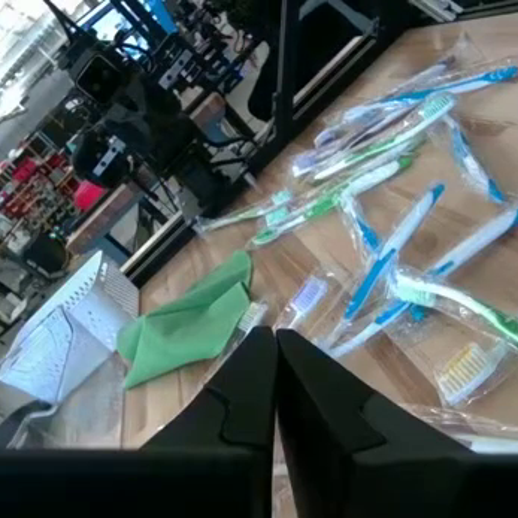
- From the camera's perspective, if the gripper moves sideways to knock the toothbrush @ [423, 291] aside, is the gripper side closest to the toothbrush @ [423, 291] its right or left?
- right
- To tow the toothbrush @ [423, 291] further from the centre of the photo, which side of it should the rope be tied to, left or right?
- right
